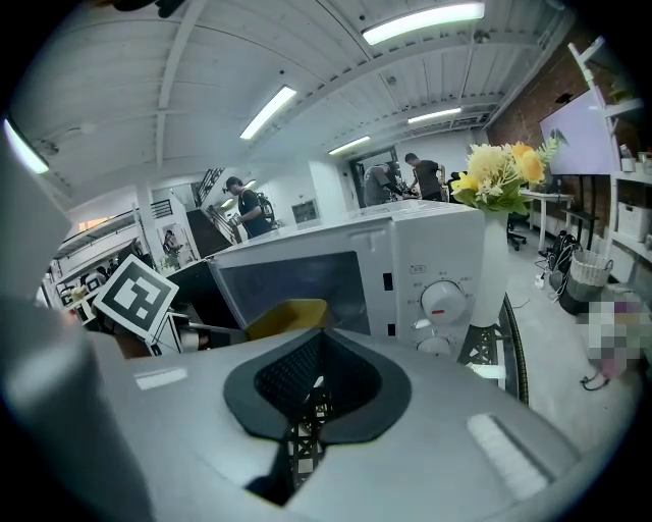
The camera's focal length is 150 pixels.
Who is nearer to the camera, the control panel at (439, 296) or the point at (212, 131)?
The control panel at (439, 296).

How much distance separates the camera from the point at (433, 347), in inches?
Roughly 5.3in.

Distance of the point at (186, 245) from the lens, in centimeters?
Roughly 394.3cm.

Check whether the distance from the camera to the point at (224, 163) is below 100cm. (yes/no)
No.

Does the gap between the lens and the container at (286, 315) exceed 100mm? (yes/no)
Yes.

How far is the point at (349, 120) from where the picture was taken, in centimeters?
Roughly 290.2cm.

